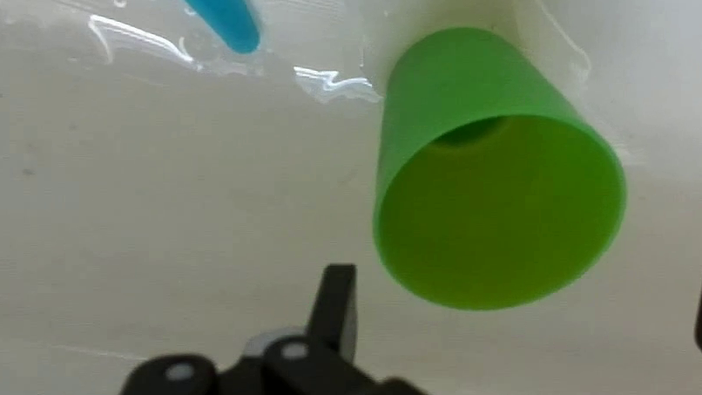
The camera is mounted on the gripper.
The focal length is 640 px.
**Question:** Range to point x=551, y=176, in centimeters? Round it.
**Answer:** 22 centimeters

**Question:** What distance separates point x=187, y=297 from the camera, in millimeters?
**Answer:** 316 millimeters

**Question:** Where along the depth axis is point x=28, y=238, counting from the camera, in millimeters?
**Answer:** 294 millimeters

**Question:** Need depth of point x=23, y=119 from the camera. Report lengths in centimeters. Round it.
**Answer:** 26 centimeters

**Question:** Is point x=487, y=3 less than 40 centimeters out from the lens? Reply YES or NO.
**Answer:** YES

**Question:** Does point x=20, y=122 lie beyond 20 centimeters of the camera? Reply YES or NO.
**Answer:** YES

